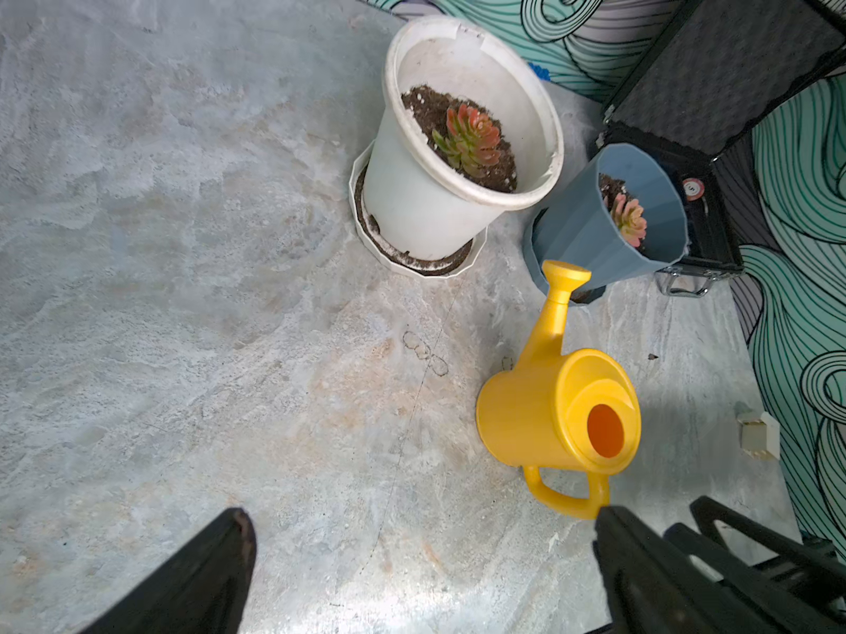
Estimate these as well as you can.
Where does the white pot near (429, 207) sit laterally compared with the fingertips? 0.3 cm to the right or so.
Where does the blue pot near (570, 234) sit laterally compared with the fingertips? 16.2 cm to the right or so.
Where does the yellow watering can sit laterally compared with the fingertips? 10.3 cm to the right or so.
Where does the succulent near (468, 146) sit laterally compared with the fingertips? 3.9 cm to the right or so.
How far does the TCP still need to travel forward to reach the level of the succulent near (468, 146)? Approximately 28.7 cm.
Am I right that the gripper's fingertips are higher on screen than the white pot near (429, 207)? No.
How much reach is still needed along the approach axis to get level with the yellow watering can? About 15.7 cm along the axis.
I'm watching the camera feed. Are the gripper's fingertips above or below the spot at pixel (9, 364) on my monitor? The gripper's fingertips appear below the spot at pixel (9, 364) in the picture.
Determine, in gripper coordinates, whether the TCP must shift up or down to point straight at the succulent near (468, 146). Move the gripper up.
